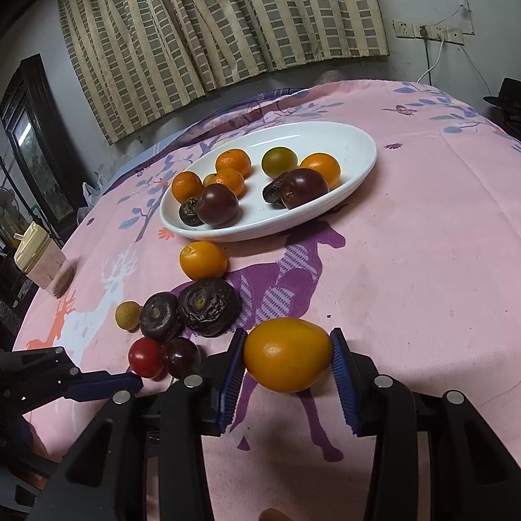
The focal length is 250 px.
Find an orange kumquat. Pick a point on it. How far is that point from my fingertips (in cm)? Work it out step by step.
Where the fingertips would meet: at (291, 340), depth ≈ 12.9 cm
Orange kumquat: at (287, 354), depth ≈ 9.7 cm
Ahead = object depth - fingertip depth = 9.7 - 12.9 = -3.2 cm
Right of the fingertips ≈ -0.2 cm
Down from the fingertips ≈ -0.3 cm
Distance = sqrt(ahead^2 + right^2 + down^2) = sqrt((-3.2)^2 + (-0.2)^2 + (-0.3)^2) = 3.2 cm
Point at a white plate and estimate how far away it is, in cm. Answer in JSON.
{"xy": [352, 139], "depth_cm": 27.0}
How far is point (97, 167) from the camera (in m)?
1.149
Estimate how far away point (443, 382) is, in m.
0.104
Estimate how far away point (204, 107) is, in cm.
93.4
